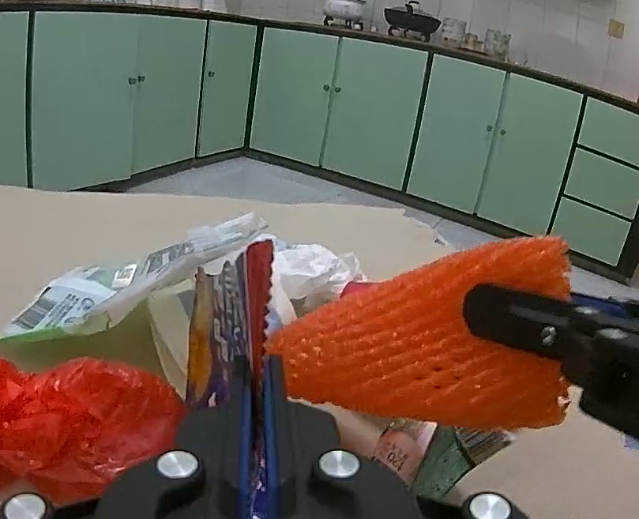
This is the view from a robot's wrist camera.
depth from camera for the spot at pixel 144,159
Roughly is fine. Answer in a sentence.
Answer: I'd say 2.0m.
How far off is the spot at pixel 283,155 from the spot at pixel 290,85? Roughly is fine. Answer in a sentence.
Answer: I'd say 0.4m.
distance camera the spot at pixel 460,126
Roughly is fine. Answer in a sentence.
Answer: That's 2.1m.
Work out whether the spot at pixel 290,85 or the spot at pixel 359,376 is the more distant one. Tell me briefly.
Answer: Farther: the spot at pixel 290,85
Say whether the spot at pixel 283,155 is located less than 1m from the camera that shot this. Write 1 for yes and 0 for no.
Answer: 0
